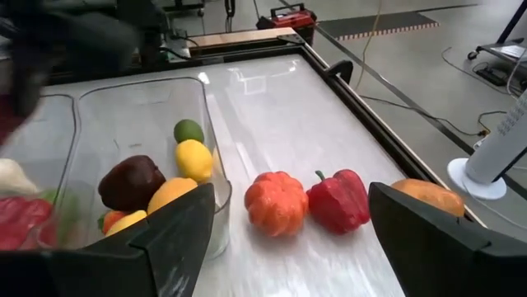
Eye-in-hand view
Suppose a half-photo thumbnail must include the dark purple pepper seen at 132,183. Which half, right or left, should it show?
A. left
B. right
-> A. left
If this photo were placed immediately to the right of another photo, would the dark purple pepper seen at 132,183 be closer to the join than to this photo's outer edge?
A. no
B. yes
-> B. yes
